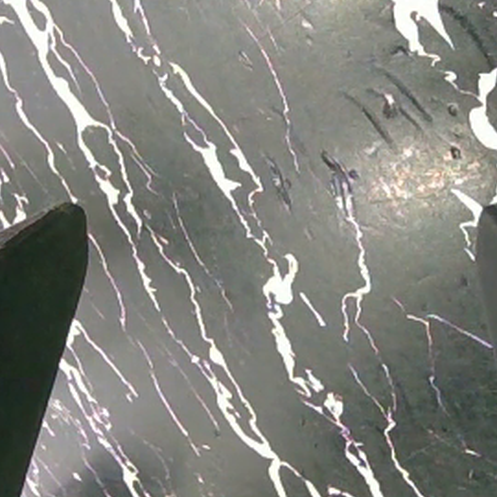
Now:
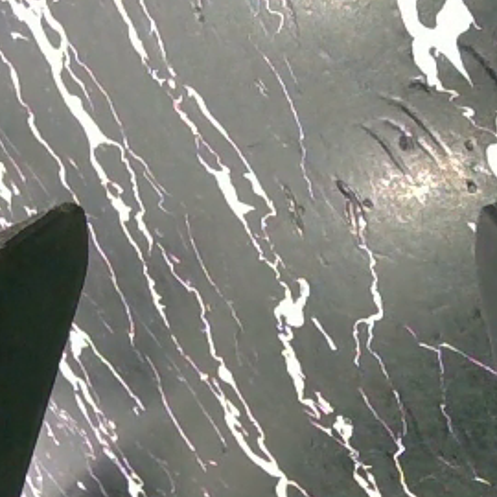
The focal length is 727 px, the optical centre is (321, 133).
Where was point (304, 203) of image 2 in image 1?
[290, 177]
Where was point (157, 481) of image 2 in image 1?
[151, 468]
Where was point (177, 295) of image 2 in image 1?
[167, 277]
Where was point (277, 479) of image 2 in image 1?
[269, 461]
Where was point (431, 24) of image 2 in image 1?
out of view
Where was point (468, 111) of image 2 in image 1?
[450, 75]
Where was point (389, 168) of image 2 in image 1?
[373, 137]
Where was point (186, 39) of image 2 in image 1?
[170, 15]
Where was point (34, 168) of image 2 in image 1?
[22, 154]
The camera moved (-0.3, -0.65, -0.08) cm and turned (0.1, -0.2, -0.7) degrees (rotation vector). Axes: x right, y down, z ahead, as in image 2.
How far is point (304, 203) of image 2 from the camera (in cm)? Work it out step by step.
Match in image 1: (290, 177)
Lens distortion: small
With the camera's turn undone = (290, 177) rotated by (-0.1, 0.2, 0.7) degrees = (292, 178)
Parallax in y = 178 - 203 = -25 px
Pixels from centre = 178 - 133 = 45 px
Depth = (focal length · move down - pixels from centre · move ahead) / parallax = (727 · (-0.65) - 45 · (-0.08)) / (-25) = (-472.55 - (-3.6)) / (-25) = -468.95 / (-25) = 18.8 cm
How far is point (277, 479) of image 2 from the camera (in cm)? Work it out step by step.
Match in image 1: (269, 461)
Lens distortion: small
With the camera's turn undone = (269, 461) rotated by (-0.1, 0.2, 0.7) degrees = (267, 462)
Parallax in y = 462 - 479 = -17 px
Pixels from centre = 462 - 133 = 329 px
Depth = (focal length · move down - pixels from centre · move ahead) / parallax = (727 · (-0.65) - 329 · (-0.08)) / (-17) = (-472.55 - (-26.32)) / (-17) = -446.23 / (-17) = 26.2 cm
